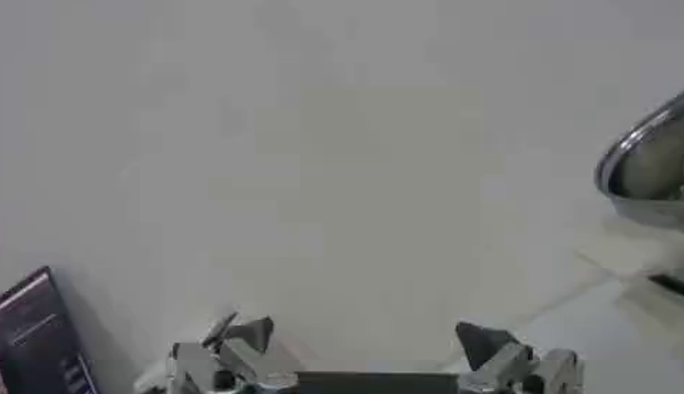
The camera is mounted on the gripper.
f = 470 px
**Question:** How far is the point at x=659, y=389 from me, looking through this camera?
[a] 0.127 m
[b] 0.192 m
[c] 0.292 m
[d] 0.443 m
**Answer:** d

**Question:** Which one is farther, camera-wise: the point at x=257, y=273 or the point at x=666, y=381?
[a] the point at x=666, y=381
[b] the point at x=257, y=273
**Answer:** b

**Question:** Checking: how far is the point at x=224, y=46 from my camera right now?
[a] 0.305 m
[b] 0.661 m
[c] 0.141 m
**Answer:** b

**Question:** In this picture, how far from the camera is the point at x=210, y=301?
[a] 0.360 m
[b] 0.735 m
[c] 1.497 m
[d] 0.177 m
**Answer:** b

